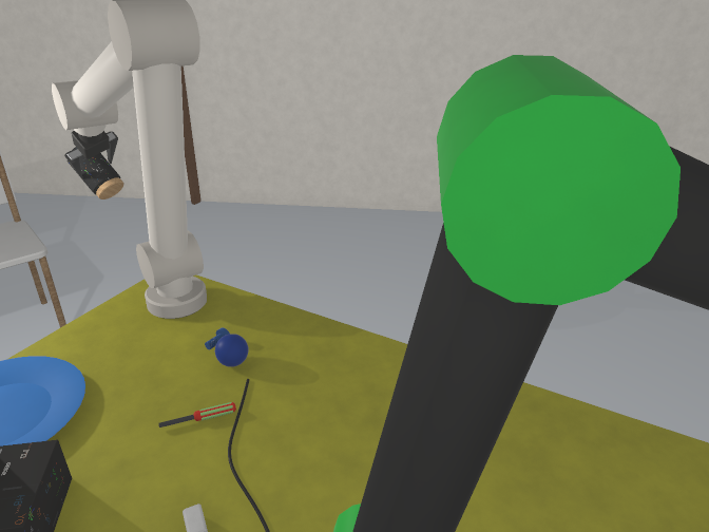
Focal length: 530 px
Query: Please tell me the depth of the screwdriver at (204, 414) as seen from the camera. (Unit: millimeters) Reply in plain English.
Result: From where the picture was taken, the screwdriver at (204, 414) is about 808 mm away.
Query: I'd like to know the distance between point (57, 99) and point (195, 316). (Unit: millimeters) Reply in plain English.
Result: The direct distance between point (57, 99) and point (195, 316) works out to 507 mm.
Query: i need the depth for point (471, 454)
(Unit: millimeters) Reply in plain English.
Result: Looking through the camera, point (471, 454) is about 351 mm away.
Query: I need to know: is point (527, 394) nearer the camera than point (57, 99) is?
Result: yes
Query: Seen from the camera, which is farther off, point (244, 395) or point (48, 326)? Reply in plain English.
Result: From the camera's viewpoint, the farther of point (244, 395) and point (48, 326) is point (48, 326).
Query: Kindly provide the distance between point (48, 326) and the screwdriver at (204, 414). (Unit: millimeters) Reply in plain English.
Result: In the real scene, point (48, 326) and the screwdriver at (204, 414) are separated by 2122 mm, point to point.
